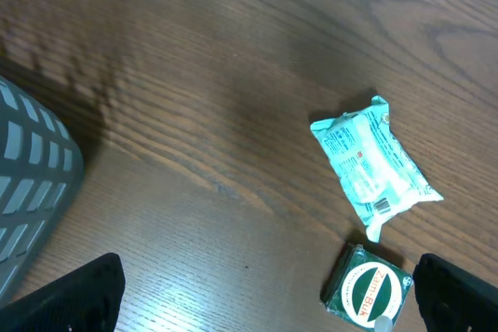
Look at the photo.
Toward the grey basket at (25, 170): must the dark green Zam-Buk tin at (364, 293) shift left or right in the frame? Answer: Left.
to bring the dark green Zam-Buk tin at (364, 293) to the grey basket at (25, 170), closer to camera or farther from camera? Answer: Closer.
The printed barcode is the target. Does the grey basket at (25, 170) need to go farther from the camera or closer to it to reach it? Answer with one word. Answer: Farther.
If the gripper travels 40 cm the way it's pointing, do its fingertips stop short of the point level with the pale green wipes packet? True or false? Answer: False.
The grey basket at (25, 170) is fixed in place; which horizontal direction should the printed barcode be shifted to reach it? Answer: Left.
Need to move the gripper away from the pale green wipes packet — which way sideways should it go? Answer: Left.
